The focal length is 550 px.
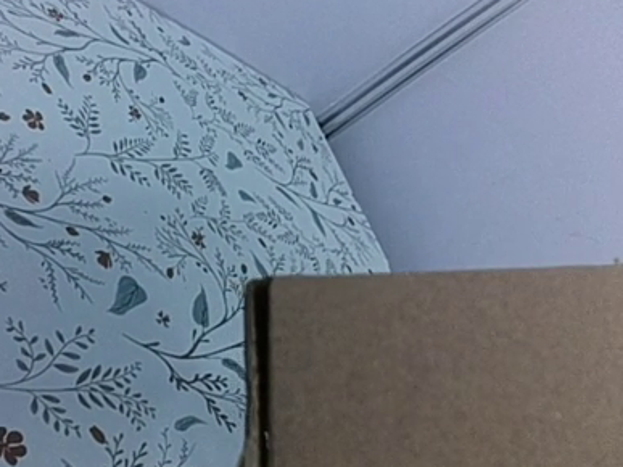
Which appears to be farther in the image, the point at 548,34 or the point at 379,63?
the point at 379,63

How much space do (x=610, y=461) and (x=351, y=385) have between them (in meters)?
0.04

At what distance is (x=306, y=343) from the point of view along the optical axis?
0.245 ft

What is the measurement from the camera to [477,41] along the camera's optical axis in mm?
758

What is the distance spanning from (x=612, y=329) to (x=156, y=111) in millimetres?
411

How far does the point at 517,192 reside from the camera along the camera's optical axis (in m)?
0.69

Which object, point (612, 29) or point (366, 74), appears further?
point (366, 74)

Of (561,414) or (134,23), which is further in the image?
(134,23)

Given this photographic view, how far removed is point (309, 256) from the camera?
0.53 meters

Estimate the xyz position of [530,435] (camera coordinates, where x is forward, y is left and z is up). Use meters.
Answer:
(0.070, -0.031, -0.028)

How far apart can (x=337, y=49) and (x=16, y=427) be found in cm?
65.0

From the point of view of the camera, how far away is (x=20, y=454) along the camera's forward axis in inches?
7.52

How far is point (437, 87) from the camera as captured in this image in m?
0.78

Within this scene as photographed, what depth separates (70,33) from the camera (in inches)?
15.15

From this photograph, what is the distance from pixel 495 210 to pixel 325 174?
23.0 centimetres

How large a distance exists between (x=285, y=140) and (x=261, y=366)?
58.2 cm

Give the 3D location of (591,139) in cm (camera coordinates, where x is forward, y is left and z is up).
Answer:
(64.8, -36.7, 12.2)

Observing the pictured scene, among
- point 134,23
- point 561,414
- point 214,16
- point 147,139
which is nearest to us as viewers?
point 561,414

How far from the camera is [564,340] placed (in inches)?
3.02

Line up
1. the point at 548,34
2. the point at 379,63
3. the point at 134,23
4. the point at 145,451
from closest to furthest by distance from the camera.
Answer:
the point at 145,451, the point at 134,23, the point at 548,34, the point at 379,63

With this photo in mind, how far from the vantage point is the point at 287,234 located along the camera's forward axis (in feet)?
1.67

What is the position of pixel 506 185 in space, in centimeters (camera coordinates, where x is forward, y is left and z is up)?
(70.2, -26.1, 6.3)

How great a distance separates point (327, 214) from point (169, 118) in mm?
238
